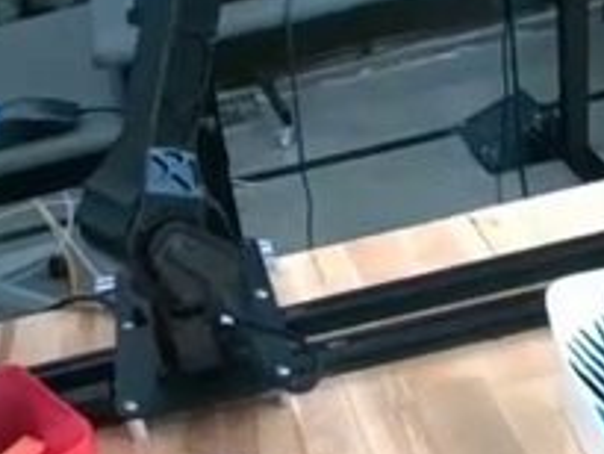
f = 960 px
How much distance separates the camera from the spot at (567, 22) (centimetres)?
Its depth is about 269.0 centimetres.

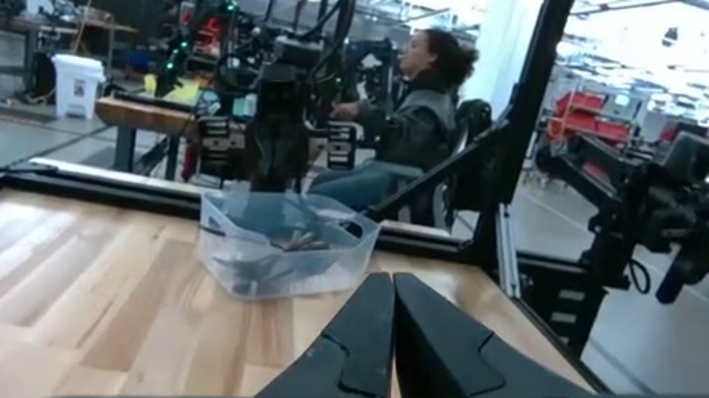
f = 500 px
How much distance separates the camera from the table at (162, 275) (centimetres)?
Its depth is about 55.0 centimetres.

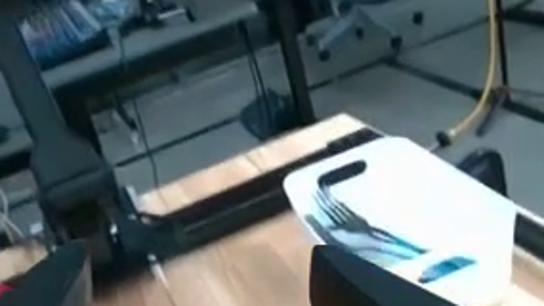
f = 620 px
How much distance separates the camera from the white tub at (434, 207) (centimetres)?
Its depth is about 61.5 centimetres.

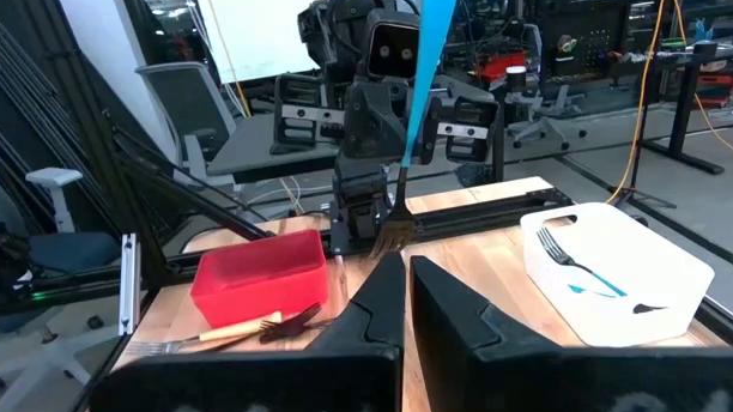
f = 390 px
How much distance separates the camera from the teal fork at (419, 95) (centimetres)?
Its depth is about 22.4 centimetres.

